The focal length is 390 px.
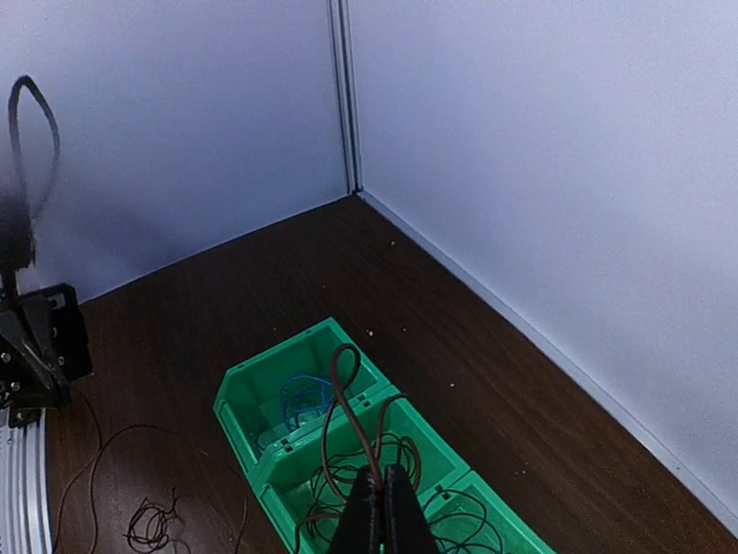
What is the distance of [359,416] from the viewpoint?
1.200 ft

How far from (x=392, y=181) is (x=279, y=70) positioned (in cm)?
31.5

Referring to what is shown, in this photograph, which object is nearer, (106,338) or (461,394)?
(461,394)

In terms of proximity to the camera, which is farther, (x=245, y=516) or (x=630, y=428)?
(x=630, y=428)

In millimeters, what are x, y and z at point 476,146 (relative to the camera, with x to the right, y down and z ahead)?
(143, -180, 516)

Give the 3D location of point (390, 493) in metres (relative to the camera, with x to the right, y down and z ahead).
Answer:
(0.003, 0.047, 0.076)

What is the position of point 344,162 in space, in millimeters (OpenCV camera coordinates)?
(-69, -255, 863)

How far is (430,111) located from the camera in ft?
1.880

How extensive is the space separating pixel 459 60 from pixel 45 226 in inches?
30.45

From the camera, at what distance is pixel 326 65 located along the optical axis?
2.336 ft

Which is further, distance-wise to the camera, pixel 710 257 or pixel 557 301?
pixel 557 301

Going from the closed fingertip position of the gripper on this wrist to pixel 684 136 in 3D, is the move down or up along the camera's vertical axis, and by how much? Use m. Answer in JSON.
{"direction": "up", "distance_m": 0.179}

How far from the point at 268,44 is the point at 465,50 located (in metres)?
0.385

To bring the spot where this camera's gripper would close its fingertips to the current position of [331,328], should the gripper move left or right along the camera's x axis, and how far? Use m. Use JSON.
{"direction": "left", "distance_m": 0.052}

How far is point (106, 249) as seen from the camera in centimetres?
65.7

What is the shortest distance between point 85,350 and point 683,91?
0.534m

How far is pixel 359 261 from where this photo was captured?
669 millimetres

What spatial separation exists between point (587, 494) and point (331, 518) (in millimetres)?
281

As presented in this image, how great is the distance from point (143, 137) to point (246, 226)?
299 mm

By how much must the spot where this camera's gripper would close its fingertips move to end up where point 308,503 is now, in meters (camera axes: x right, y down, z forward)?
(-0.072, 0.189, 0.271)

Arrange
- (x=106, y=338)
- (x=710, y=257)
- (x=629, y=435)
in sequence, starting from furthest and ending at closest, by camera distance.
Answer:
(x=106, y=338)
(x=629, y=435)
(x=710, y=257)

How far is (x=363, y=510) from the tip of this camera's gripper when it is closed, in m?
0.024

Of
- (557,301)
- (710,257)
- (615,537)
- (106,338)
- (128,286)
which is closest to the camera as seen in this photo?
(710,257)

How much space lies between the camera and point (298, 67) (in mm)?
683

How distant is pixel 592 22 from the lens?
0.289 metres

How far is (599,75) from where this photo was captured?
314mm

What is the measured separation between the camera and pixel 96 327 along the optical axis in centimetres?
57.4
